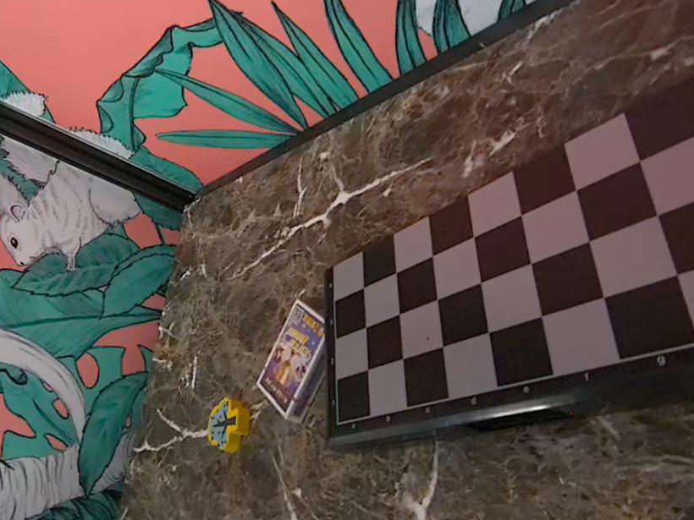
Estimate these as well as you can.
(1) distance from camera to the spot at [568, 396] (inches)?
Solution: 14
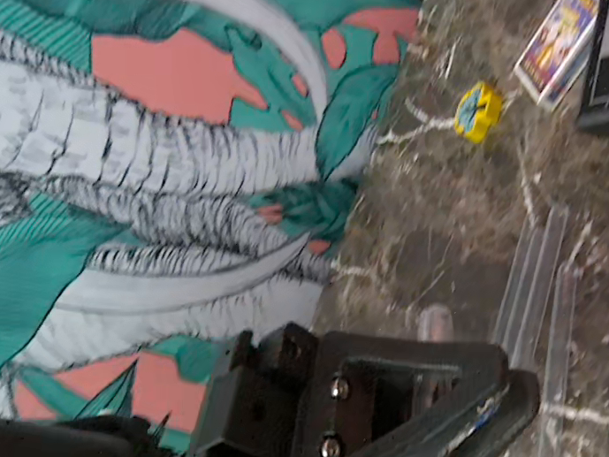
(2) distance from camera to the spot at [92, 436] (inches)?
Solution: 10
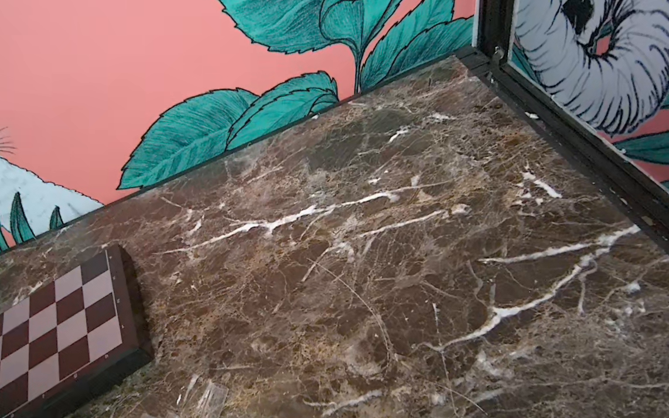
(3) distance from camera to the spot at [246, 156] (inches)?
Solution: 20
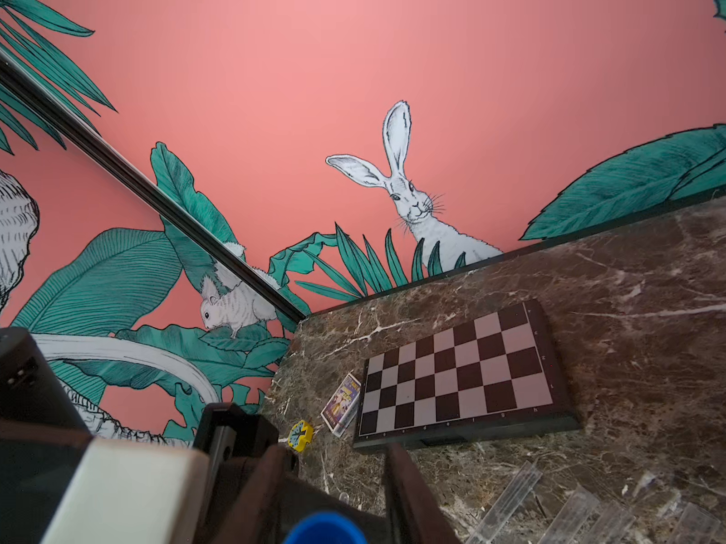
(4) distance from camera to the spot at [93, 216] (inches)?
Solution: 25
